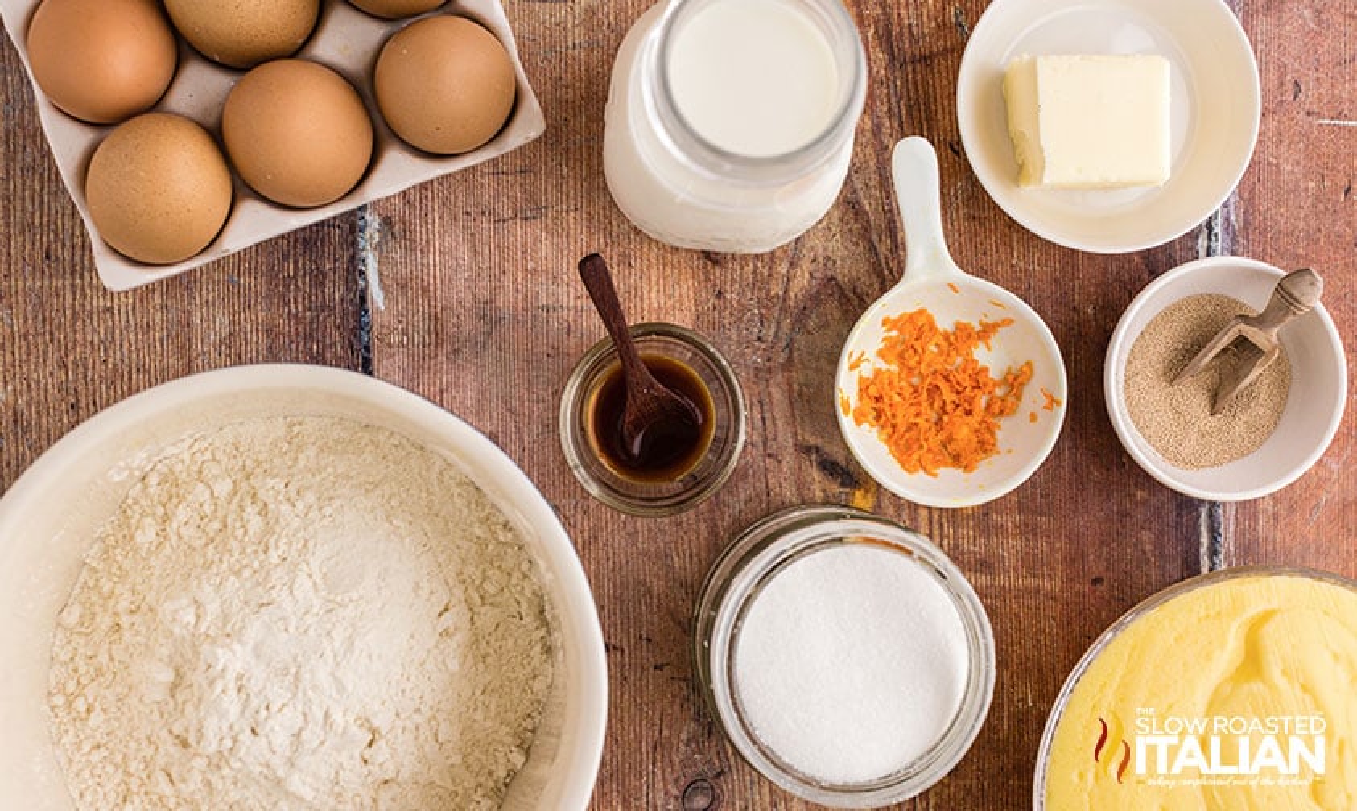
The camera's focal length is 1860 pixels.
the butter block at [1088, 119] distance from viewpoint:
60.3 centimeters
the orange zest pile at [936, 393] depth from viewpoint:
61.1 centimeters
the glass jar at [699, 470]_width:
6.1 centimeters
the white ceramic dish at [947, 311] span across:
7.1 centimeters
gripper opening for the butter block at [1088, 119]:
5.3 centimeters
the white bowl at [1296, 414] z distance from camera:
62.5 centimeters
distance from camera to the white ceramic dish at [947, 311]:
61.4 centimeters
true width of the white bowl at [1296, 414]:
7.9 centimeters
